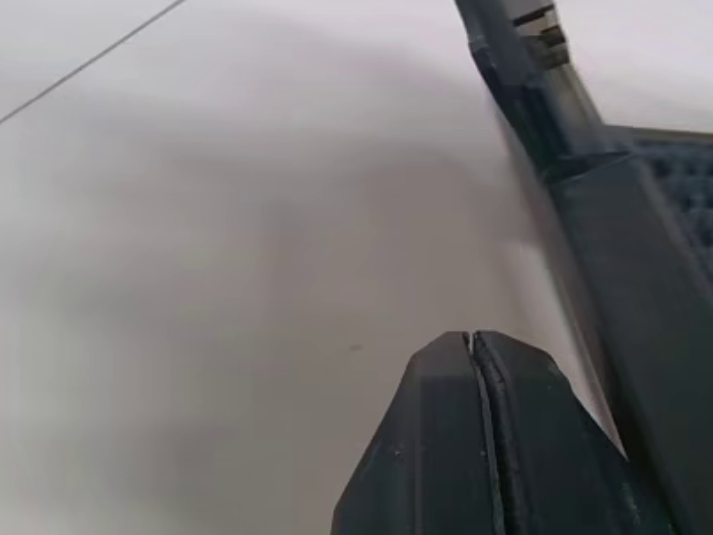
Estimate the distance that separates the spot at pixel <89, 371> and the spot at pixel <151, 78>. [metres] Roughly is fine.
approx. 0.12 m
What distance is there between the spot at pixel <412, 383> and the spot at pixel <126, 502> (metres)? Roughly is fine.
approx. 0.08 m
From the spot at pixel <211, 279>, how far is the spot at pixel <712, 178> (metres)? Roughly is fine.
approx. 0.15 m
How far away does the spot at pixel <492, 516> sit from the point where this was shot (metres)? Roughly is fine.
approx. 0.06 m
